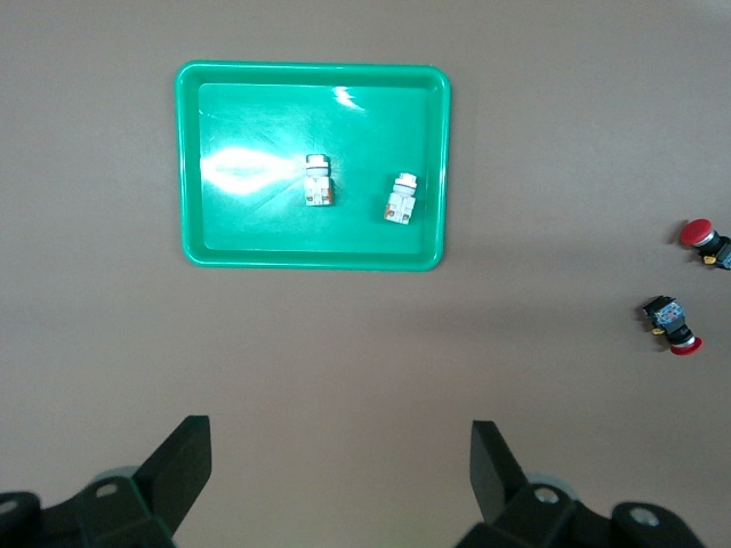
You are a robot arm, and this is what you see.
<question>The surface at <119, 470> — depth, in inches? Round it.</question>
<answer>Around 26 inches</answer>
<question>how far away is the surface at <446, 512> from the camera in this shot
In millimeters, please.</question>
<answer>Around 667 millimeters</answer>
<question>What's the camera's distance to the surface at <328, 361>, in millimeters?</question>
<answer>Around 623 millimeters</answer>
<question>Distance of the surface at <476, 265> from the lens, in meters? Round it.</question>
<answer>Around 0.60 meters</answer>
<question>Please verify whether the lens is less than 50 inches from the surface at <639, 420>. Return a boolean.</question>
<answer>True</answer>
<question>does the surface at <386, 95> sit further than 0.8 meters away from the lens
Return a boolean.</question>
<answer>False</answer>
